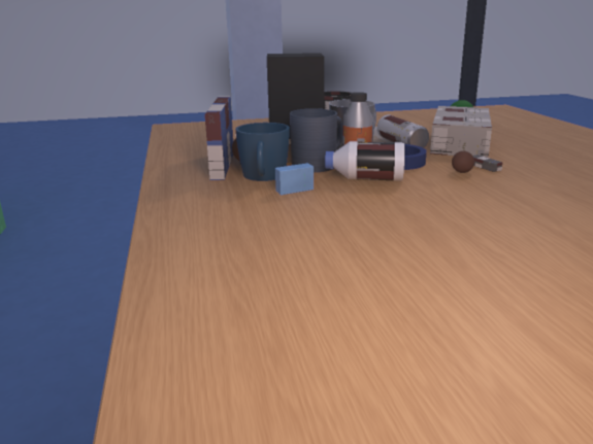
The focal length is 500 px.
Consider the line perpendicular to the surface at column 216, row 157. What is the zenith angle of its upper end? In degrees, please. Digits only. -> 90
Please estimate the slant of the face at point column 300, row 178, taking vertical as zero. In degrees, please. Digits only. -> 0
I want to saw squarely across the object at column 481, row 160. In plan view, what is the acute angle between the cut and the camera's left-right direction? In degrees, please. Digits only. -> 29
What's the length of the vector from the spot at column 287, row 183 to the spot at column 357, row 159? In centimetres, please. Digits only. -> 12.6
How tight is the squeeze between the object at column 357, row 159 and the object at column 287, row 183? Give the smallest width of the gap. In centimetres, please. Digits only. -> 4.1
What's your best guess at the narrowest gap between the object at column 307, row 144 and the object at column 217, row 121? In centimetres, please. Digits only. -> 11.5
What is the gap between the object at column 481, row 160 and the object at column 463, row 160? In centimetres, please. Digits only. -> 2.9
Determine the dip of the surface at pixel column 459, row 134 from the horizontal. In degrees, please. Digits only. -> 90
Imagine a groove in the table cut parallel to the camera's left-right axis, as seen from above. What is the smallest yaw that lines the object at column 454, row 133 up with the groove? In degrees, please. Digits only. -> 72
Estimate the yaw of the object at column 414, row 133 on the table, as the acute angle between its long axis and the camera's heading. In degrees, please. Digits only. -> 20
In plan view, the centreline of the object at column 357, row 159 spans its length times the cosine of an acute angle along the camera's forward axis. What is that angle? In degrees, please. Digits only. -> 81
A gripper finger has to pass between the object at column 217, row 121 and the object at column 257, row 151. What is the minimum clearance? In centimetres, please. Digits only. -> 2.1
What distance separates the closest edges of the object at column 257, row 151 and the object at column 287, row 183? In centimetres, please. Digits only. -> 2.3
